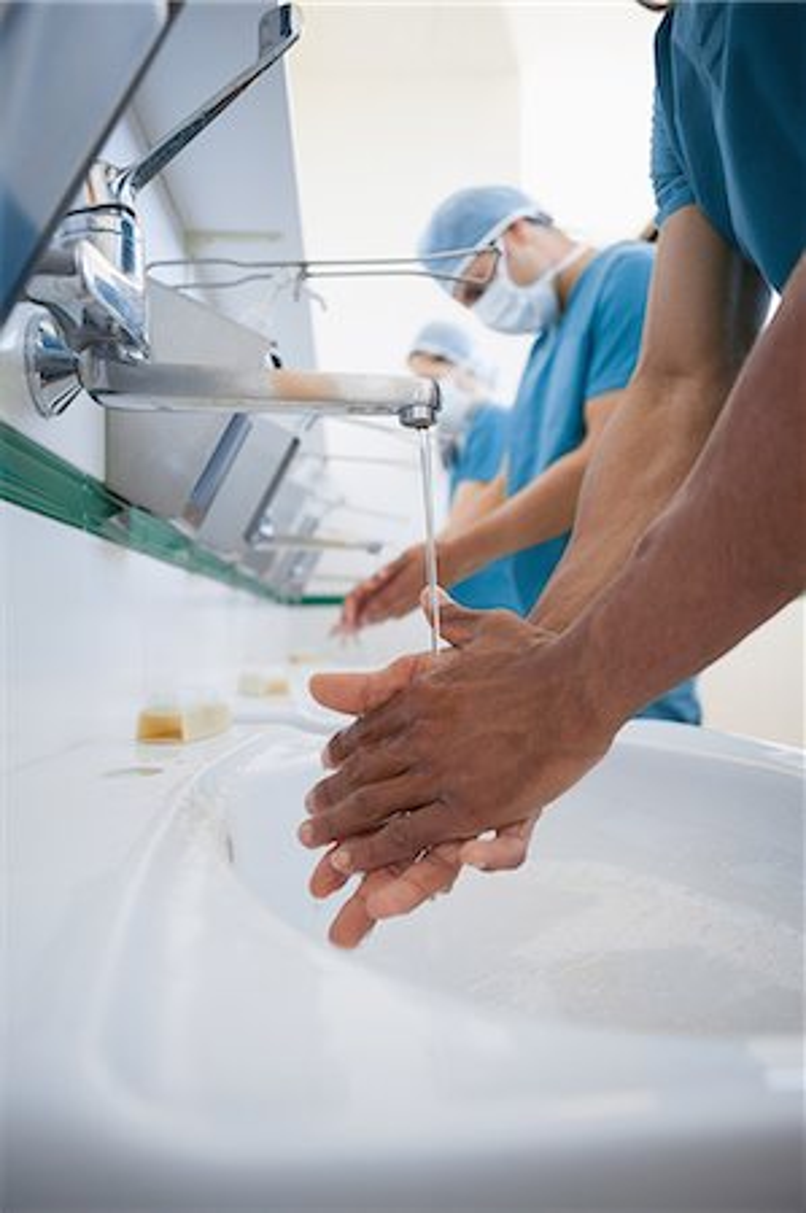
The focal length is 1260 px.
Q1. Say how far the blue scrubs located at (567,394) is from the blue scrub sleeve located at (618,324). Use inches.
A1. Roughly 5.4in in a straight line.

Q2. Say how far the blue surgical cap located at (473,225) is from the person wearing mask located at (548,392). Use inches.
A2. Roughly 13.7in in a straight line.

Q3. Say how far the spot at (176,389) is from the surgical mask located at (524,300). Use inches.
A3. Roughly 45.5in in a straight line.

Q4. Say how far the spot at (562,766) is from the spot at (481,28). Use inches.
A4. Roughly 93.0in in a straight line.

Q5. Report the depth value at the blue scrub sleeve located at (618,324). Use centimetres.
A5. Estimated at 193.3cm.

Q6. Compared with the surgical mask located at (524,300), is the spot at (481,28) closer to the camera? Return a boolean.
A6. False

